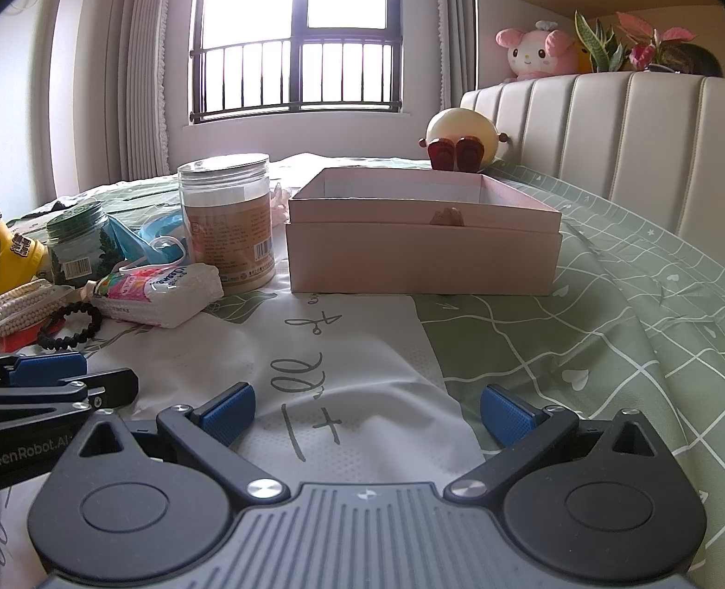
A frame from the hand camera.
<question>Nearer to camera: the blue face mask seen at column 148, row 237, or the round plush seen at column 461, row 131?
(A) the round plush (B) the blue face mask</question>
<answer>B</answer>
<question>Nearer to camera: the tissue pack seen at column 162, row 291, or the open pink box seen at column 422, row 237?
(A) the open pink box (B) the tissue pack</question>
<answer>B</answer>
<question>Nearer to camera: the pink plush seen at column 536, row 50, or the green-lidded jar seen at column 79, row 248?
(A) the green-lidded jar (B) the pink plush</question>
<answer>A</answer>
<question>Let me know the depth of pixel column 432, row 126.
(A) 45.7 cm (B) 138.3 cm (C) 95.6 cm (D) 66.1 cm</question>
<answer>C</answer>
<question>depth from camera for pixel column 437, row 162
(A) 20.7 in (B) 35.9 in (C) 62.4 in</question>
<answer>B</answer>
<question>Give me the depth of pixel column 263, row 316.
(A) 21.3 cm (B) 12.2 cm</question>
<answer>A</answer>
